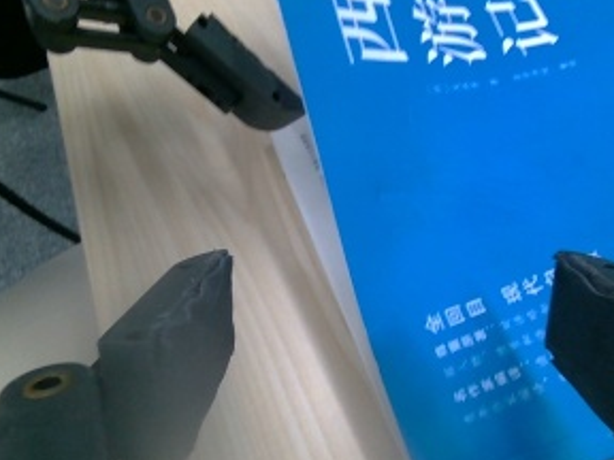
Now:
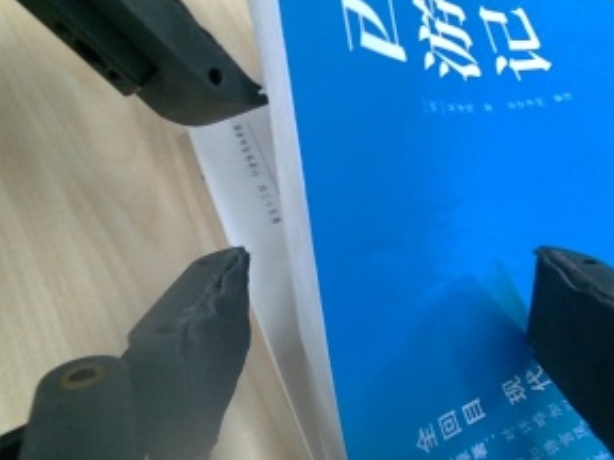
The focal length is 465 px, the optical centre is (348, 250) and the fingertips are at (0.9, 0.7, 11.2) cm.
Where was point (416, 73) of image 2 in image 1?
[420, 68]
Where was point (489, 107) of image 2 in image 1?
[494, 82]
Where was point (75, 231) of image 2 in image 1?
[196, 218]
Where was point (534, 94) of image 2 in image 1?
[539, 65]
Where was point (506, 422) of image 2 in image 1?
[503, 316]
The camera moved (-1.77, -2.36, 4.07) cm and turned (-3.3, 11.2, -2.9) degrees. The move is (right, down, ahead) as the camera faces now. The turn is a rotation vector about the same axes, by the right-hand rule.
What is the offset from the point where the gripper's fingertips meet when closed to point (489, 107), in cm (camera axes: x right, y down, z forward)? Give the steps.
Same point in image 1: (494, 82)
Lens distortion: small
With the camera's turn undone = (494, 82) rotated by (3.3, -11.2, 2.9) degrees = (410, 64)
Shift in x = 410 - 489 = -79 px
Pixels from centre = 410 - 348 = 62 px
Depth = (focal length × move right - pixels from centre × move ahead) / shift = (465 × (-1.77) - 62 × 4.07) / (-79) = (-823.05 - 252.34) / (-79) = -1075.39 / (-79) = 13.6 cm
Right of the camera = (x - centre x) × depth / focal length = (489 - 348) × 13.6 / 465 = 4.1 cm
Down from the camera = (y - centre y) × depth / focal length = (107 - 250) × 13.6 / 465 = -4.2 cm
Offset = (right, down, depth) - fingertips = (4.1, -4.2, 13.6) - (0.9, 0.7, 11.2) = (3.2, -4.9, 2.4) cm
Between the fingers? no
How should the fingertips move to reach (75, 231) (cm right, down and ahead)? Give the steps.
Same point in image 1: (196, 218)
Lens distortion: small
With the camera's turn undone = (196, 218) rotated by (3.3, -11.2, 2.9) degrees = (88, 176)
Shift in y = 176 - 231 = -55 px
Pixels from centre = 176 - 250 = -74 px
Depth = (focal length × move down - pixels from centre × move ahead) / shift = (465 × (-2.36) - (-74) × 4.07) / (-55) = (-1097.4 - (-301.18)) / (-55) = -796.22 / (-55) = 14.5 cm
Right of the camera = (x - centre x) × depth / focal length = (75 - 348) × 14.5 / 465 = -8.5 cm
Down from the camera = (y - centre y) × depth / focal length = (231 - 250) × 14.5 / 465 = -0.6 cm
Offset = (right, down, depth) - fingertips = (-8.5, -0.6, 14.5) - (0.9, 0.7, 11.2) = (-9.4, -1.3, 3.3) cm
Between the fingers? no
